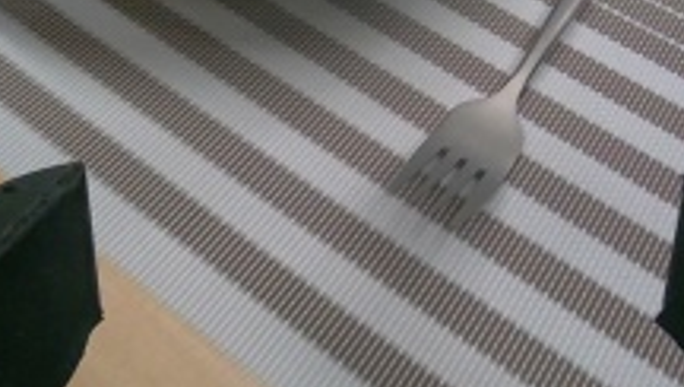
### Compare the depth of the point at <175, 52> and the point at <337, 268>; which is closer to the camera?
the point at <337, 268>

### How far from the point at <131, 1> is the point at <220, 169> in metres? Roughly is fine.
0.07 m

### 0.1 m: is the point at <166, 7> farther than that from the camera? Reply YES or NO.
YES

### How far is the point at <131, 1> from me, looking through this camera in metres? Roughly is fine.
0.21 m

### Can you tell if the point at <213, 160> is more than 0.4 m away from the camera? Reply YES or NO.
NO

### Find the depth of the point at <220, 169>. [metres] Roughly is fine.
0.19 m

### The point at <327, 353> — depth in metres? Roughly is fine.
0.17 m

